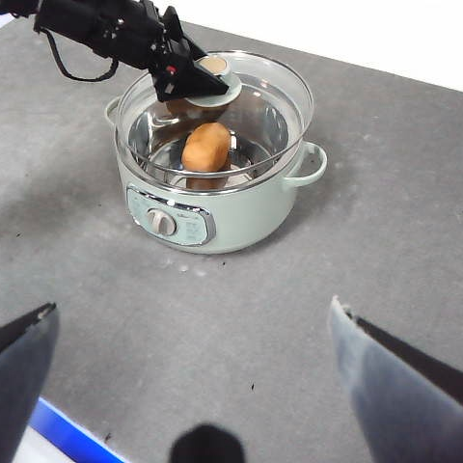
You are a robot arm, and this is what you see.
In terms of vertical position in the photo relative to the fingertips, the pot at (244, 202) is further up.
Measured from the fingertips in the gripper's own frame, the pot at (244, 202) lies 5 cm right, 8 cm down and 37 cm forward.
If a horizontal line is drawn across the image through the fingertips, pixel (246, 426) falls below it.
